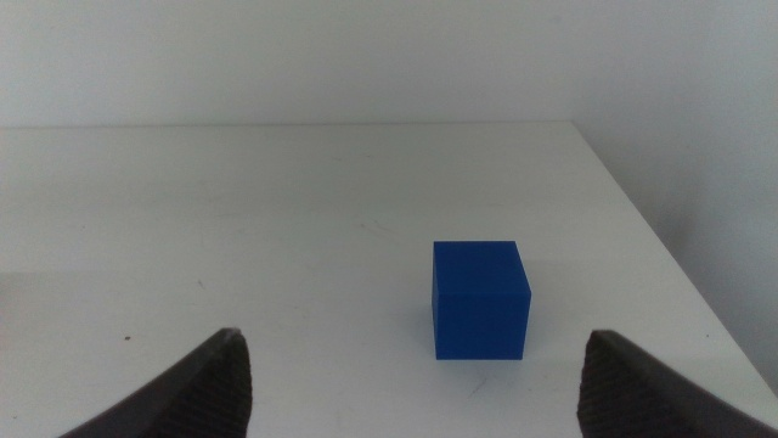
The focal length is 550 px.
the deep-blue cube horizontal offset from tool tip - Right: 1.7 inches.
the deep-blue cube forward offset from the gripper tips along the tool axis - 6.4 inches.
